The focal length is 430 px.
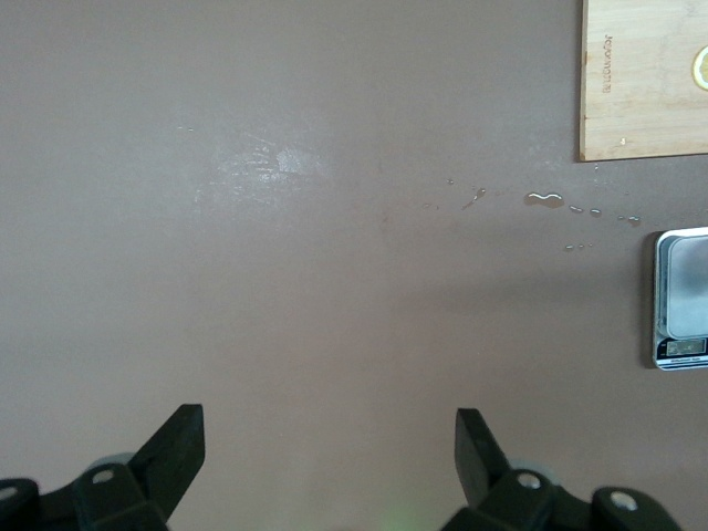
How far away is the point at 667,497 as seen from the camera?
2.199 ft

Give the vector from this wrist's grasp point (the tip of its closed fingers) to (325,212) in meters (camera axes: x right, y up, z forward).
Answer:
(-0.034, 0.142, 0.431)

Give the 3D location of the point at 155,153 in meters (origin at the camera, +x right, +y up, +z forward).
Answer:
(-0.275, 0.160, 0.580)

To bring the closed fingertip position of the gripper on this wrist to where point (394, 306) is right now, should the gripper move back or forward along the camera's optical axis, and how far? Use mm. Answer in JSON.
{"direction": "forward", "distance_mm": 454}

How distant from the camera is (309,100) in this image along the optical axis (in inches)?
22.35

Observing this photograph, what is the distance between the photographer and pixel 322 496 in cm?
67.4

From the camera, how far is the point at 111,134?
0.576 metres

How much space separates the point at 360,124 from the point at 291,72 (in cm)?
11.2

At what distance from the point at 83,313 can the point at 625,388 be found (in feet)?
2.663

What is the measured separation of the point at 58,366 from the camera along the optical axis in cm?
63.6

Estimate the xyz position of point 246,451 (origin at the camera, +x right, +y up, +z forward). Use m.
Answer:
(-0.172, -0.281, 0.661)

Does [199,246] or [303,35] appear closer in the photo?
[303,35]

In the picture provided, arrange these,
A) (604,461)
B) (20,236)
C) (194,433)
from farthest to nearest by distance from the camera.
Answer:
(604,461), (20,236), (194,433)

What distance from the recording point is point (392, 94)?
1.857 ft

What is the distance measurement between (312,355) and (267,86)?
378 millimetres

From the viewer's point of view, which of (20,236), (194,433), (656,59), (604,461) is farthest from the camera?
(604,461)

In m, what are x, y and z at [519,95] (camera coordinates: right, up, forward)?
(0.215, 0.232, 0.565)

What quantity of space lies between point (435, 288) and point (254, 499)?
440 millimetres

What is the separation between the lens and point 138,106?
1.868 ft

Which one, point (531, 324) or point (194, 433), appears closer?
point (194, 433)

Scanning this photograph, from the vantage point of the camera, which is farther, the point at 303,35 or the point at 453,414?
the point at 453,414

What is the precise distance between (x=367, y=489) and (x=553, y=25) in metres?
0.713

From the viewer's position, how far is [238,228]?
59.9 centimetres

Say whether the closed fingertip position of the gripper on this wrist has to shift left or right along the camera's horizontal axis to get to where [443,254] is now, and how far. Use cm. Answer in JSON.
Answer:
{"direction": "right", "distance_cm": 13.1}

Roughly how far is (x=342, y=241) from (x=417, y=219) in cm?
10.9

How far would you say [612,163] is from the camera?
57.9 centimetres

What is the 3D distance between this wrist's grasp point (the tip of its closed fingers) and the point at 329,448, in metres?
0.540
